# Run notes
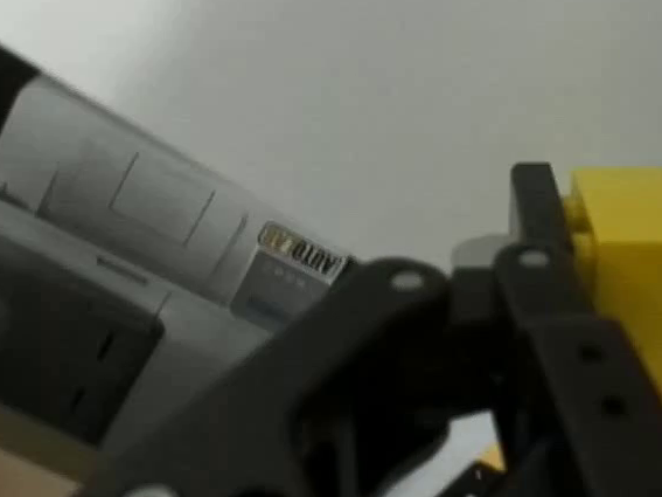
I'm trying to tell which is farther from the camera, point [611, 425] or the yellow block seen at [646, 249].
The yellow block seen at [646, 249]
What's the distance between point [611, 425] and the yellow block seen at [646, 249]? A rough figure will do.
2 inches
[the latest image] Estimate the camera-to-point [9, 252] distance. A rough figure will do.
38 inches
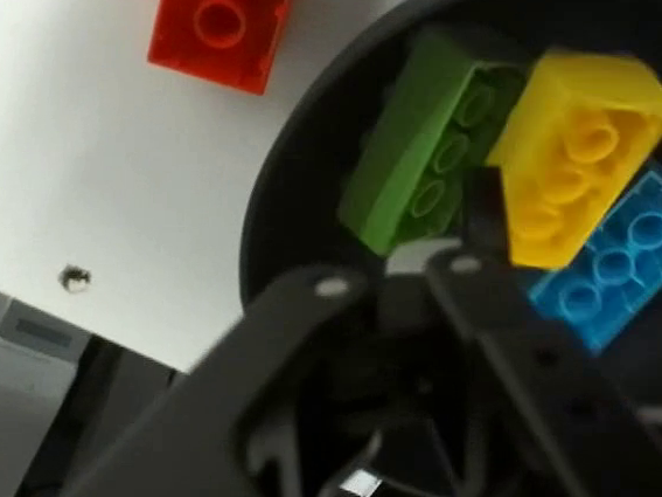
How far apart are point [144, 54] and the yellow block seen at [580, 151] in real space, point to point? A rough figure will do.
5 inches
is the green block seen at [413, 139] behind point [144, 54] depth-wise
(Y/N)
N
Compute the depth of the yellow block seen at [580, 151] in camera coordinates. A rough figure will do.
8 inches
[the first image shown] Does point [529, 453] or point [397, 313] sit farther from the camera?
Point [397, 313]
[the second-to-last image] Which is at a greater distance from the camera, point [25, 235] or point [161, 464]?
Point [25, 235]
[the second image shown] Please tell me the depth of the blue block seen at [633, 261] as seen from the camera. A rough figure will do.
9 inches
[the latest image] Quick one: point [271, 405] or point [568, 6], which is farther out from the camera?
Point [568, 6]
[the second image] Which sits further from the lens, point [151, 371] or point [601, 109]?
Point [151, 371]
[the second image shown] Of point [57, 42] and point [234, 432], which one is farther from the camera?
Point [57, 42]
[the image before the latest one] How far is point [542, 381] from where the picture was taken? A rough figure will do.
4 inches
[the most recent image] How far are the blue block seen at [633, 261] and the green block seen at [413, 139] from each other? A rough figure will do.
3 inches
